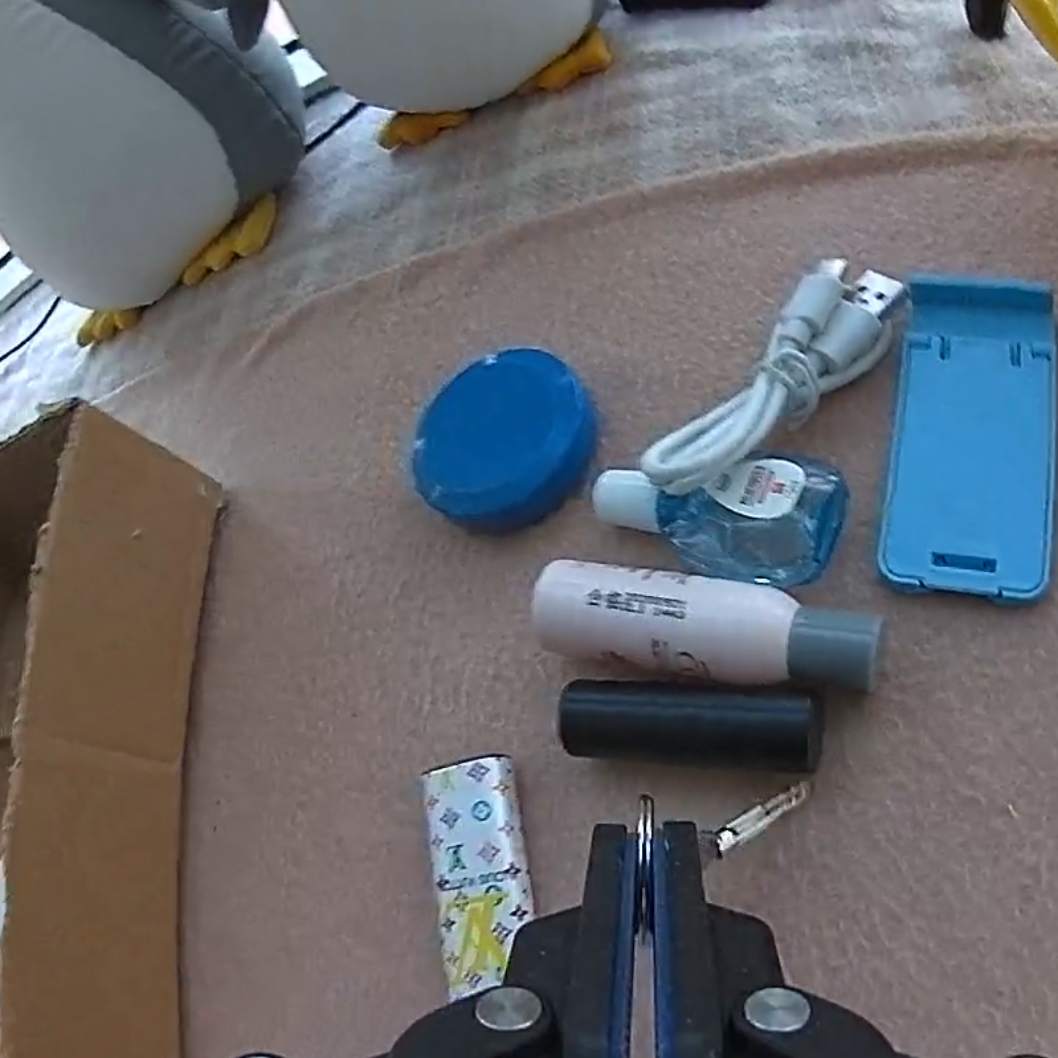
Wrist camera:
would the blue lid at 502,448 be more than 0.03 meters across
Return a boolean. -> True
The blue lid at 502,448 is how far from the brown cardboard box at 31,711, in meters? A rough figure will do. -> 0.14
